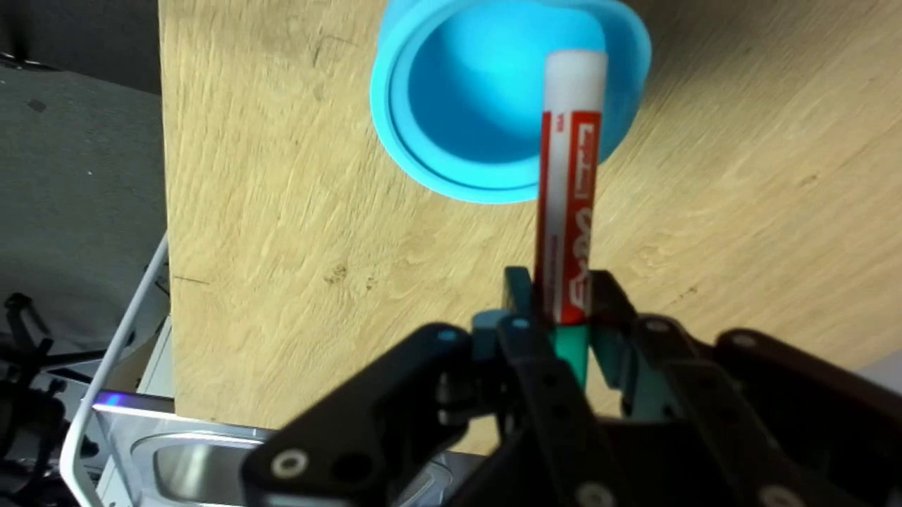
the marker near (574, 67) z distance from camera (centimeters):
13.4
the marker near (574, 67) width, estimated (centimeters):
1.5
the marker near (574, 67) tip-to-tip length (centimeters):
7.5
